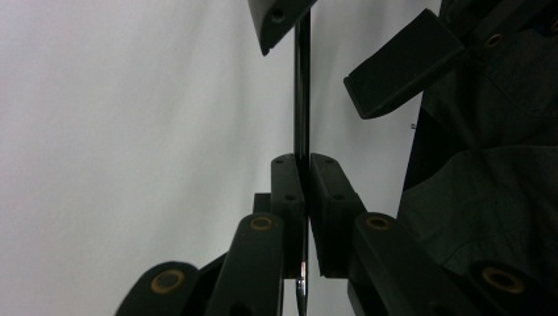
<question>Looking at this photo, what's the depth of the point at 216,249 in meters? Roughly is fine. Reply in plain English.</question>
<answer>Roughly 0.15 m.</answer>
<question>Depth estimate for the point at 484,95, please. Answer in meters. Roughly is fine. Reply in plain English.</question>
<answer>Depth: 0.20 m.</answer>
<question>Straight-line distance, the point at 383,20 to the point at 216,249 in meters? Roughly is fine. Reply in plain English.</question>
<answer>0.16 m</answer>
<question>I'm wondering how far the point at 487,190 is from the point at 216,221. Answer in meters. Roughly is fine. Reply in plain English.</question>
<answer>Somewhere around 0.18 m.</answer>
<question>What's the depth to the point at 216,221 in meters? Roughly is fine. Reply in plain English.</question>
<answer>0.15 m from the camera.</answer>
<question>Quick one: depth of the point at 78,20 in meters? Roughly is fine. Reply in plain English.</question>
<answer>The depth is 0.14 m.</answer>
<question>Find the depth of the point at 487,190. Answer in meters. Roughly is fine. Reply in plain English.</question>
<answer>That's 0.19 m.</answer>
<question>Tell me the distance from the viewpoint to the point at 178,20. Answer in meters. Roughly is fine. Reply in plain English.</question>
<answer>I'd say 0.15 m.</answer>
